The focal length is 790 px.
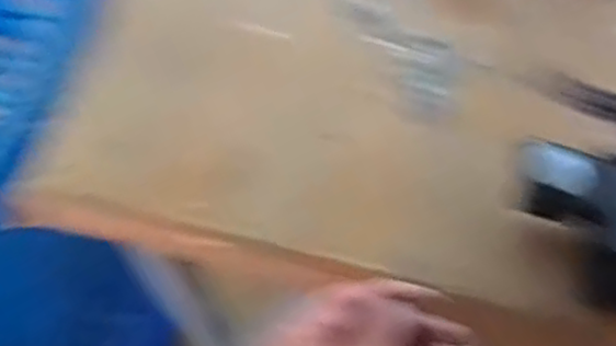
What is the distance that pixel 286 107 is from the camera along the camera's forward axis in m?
0.586

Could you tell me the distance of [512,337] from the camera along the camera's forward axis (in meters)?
0.493

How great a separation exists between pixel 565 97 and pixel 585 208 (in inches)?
2.88

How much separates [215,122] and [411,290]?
0.799 feet

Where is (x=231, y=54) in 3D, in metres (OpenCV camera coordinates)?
(-0.057, -0.089, 0.599)

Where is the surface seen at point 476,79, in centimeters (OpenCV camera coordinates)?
(11.4, -6.3, 53.9)

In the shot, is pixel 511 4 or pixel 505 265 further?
pixel 511 4

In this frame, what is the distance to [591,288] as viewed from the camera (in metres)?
0.467

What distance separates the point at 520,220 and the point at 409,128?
0.371 ft

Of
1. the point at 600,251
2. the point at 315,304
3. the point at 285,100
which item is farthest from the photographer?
the point at 285,100

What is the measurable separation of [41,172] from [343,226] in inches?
8.45

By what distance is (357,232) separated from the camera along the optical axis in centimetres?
53.4

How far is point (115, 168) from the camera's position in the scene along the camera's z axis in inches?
22.60

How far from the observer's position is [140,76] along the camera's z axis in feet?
1.957

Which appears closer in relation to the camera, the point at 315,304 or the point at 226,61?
the point at 315,304

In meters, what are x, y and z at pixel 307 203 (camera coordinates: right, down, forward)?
(0.000, 0.021, 0.560)

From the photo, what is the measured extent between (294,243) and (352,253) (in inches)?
1.71

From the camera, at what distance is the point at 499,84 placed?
0.527m

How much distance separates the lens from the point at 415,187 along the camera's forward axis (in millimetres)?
533

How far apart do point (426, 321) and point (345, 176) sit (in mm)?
172

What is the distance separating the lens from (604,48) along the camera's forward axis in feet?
1.936

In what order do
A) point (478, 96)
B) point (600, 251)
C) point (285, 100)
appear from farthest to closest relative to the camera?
point (285, 100)
point (478, 96)
point (600, 251)

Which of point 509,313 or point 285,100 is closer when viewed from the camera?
point 509,313
